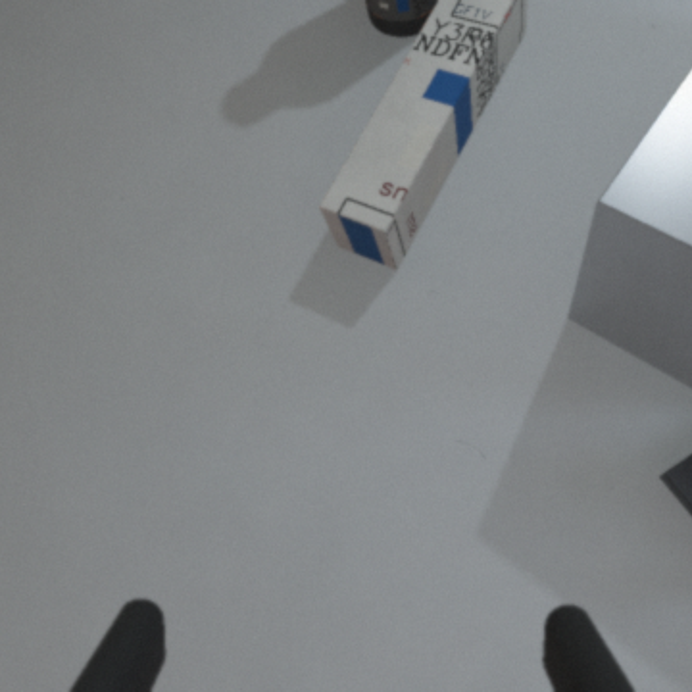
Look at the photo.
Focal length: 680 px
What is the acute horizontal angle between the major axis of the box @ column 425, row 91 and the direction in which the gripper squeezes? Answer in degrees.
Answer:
62°
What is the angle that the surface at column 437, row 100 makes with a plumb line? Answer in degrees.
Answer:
90°
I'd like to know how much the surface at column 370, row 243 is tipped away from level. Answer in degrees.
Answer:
90°
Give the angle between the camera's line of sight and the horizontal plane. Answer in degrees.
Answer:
67°
